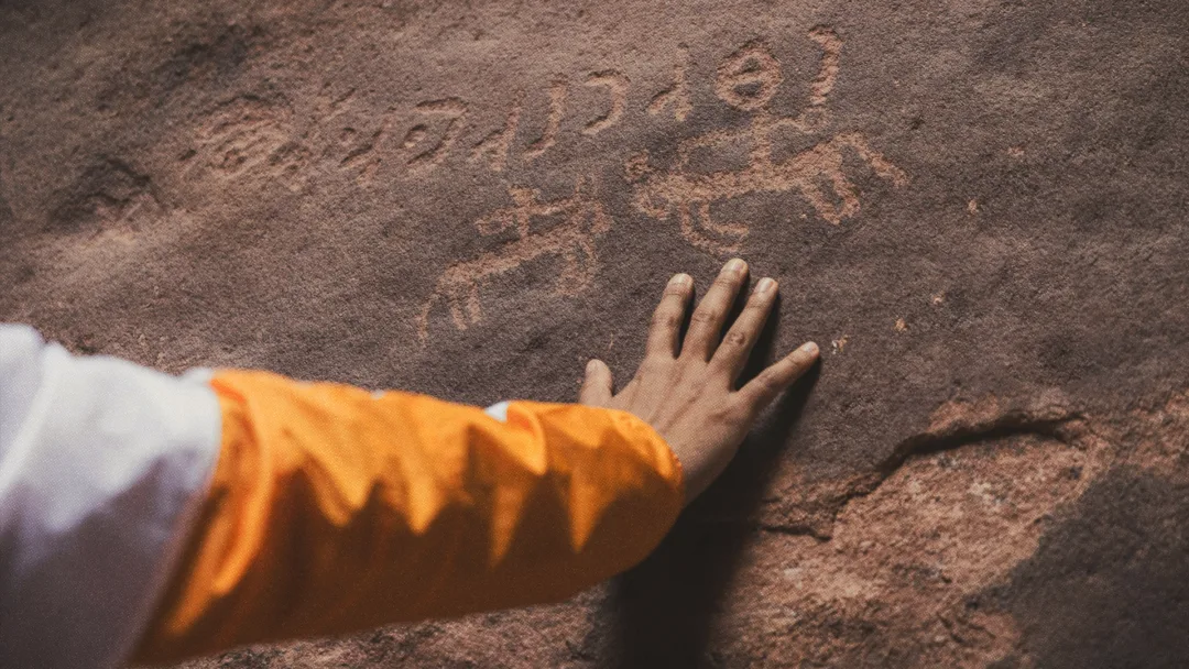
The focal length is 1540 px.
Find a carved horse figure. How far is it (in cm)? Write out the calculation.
Position in the image: (756, 181)
Edge pixels: (637, 207), (900, 168)
Apparent size = √((900 − 637)² + (207 − 168)²) = 266 px
Physical size ≈ 21.5 cm
Distance = focal length × physical size ÷ apparent size = 1540 × 21.5 ÷ 266 = 124.5 cm
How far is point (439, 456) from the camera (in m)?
0.962
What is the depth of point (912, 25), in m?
1.247
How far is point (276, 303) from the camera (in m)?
1.357
